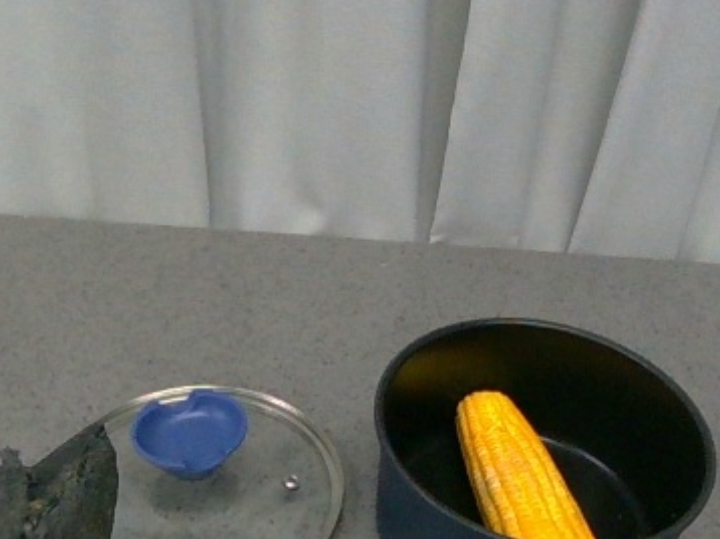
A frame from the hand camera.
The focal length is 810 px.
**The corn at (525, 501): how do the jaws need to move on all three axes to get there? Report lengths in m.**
right by 0.065 metres, down by 0.208 metres, forward by 0.211 metres

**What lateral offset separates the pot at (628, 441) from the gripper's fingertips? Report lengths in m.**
right by 0.138 metres

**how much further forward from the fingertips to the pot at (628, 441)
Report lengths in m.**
0.283 metres

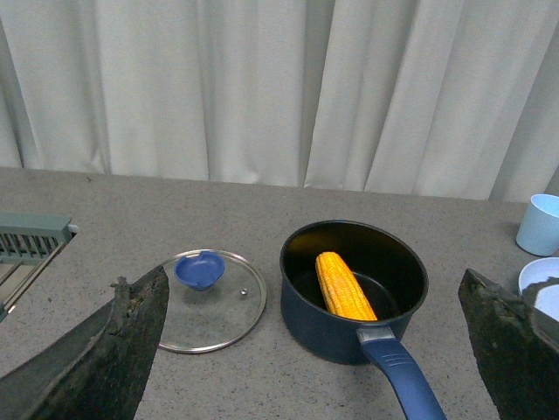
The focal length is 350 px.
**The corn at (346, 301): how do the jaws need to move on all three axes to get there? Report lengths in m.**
right by 0.065 metres, down by 0.209 metres, forward by 0.209 metres

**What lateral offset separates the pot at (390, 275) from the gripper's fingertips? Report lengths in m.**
right by 0.138 metres

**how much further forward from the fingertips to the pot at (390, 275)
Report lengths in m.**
0.281 metres

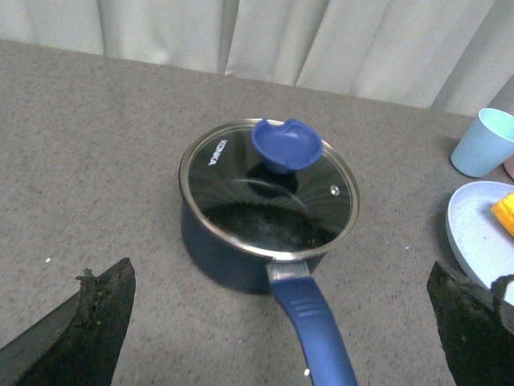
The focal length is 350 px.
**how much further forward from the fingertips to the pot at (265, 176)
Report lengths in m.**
0.218 metres

